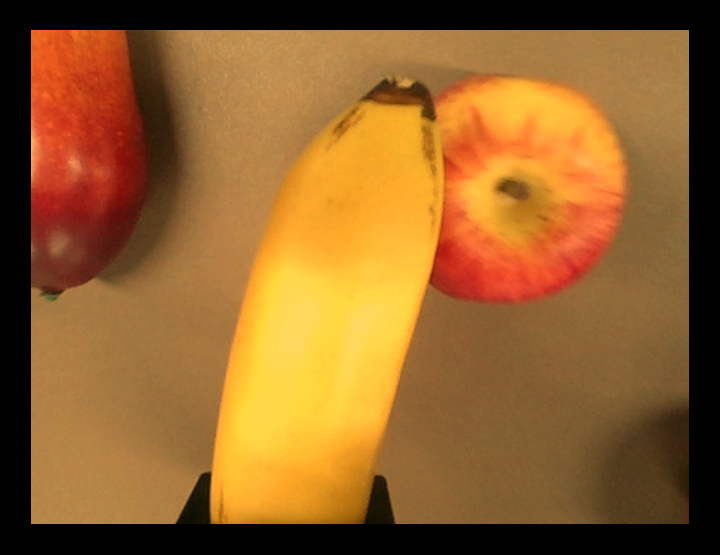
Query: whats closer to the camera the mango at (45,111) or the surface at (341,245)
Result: the surface at (341,245)
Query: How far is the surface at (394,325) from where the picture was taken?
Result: 11.9 centimeters
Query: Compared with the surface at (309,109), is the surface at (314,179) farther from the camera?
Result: no
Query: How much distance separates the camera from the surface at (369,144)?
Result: 11.6 centimeters
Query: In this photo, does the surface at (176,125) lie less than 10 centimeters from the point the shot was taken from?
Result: no
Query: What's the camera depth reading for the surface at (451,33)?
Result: 22.8 centimeters
